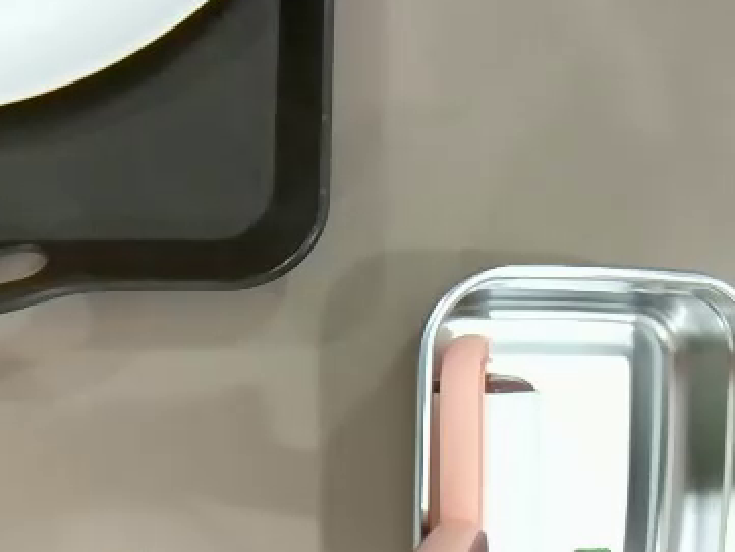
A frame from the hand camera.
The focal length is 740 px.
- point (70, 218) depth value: 10.4in
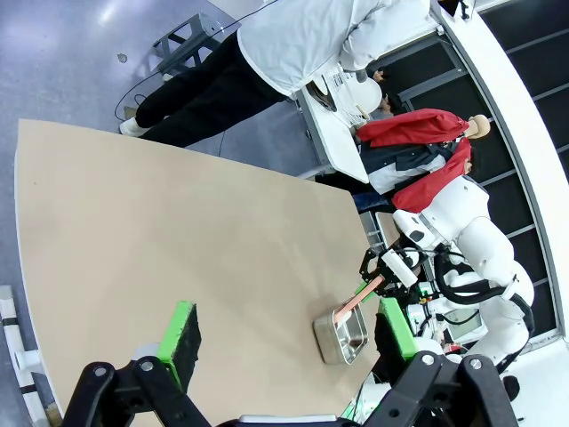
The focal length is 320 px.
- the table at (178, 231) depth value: 17.6in
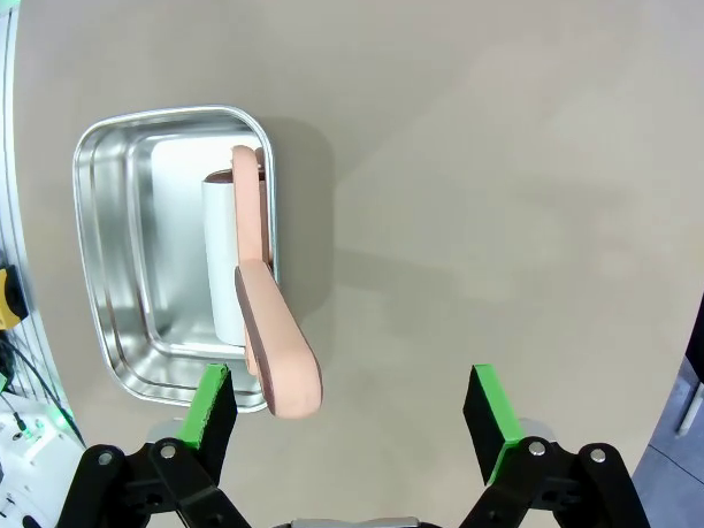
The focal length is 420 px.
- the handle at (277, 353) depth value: 5.1in
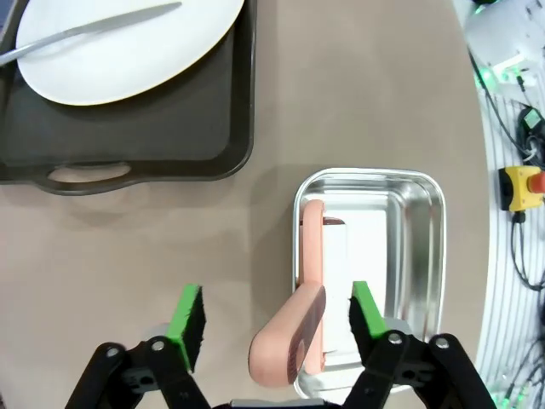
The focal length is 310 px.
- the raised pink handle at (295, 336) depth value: 4.7in
